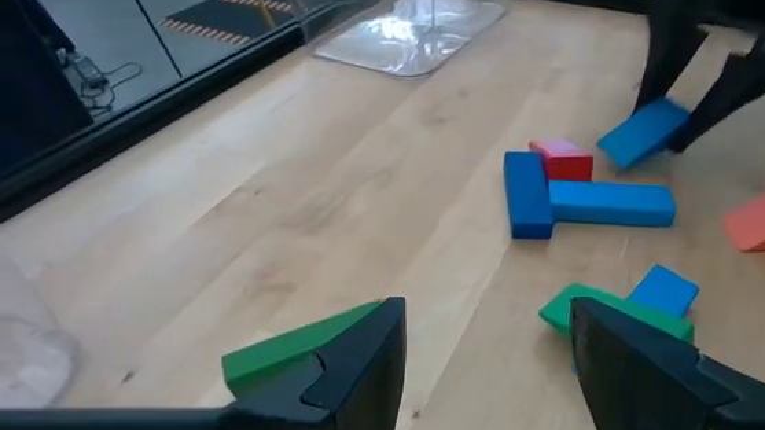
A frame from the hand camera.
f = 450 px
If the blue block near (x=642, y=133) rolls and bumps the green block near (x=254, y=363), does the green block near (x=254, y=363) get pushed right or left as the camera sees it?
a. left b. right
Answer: a.
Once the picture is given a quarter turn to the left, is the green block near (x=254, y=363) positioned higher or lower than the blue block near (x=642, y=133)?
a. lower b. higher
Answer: a.
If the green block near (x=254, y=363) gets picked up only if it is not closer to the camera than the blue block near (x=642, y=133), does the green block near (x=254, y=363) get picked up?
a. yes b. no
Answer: b.
